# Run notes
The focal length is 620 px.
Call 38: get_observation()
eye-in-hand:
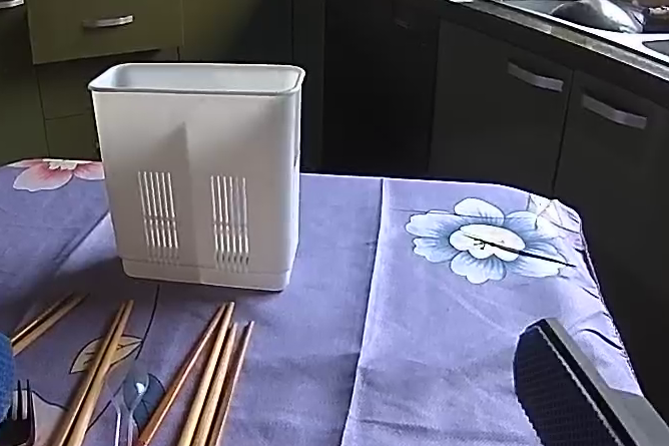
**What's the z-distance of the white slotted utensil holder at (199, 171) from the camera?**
423 mm

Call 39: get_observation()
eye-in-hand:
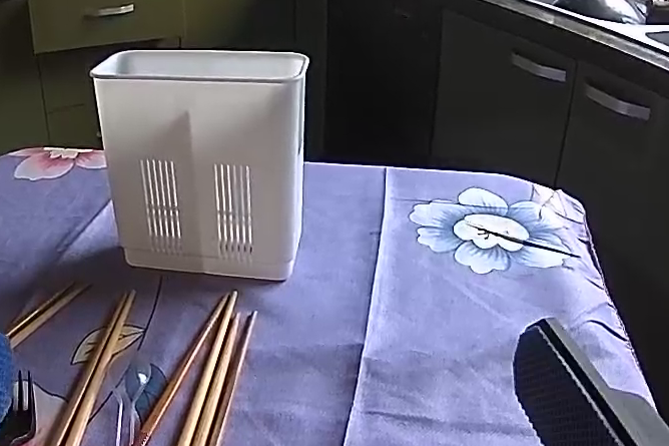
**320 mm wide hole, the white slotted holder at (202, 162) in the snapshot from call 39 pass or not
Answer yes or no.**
Yes

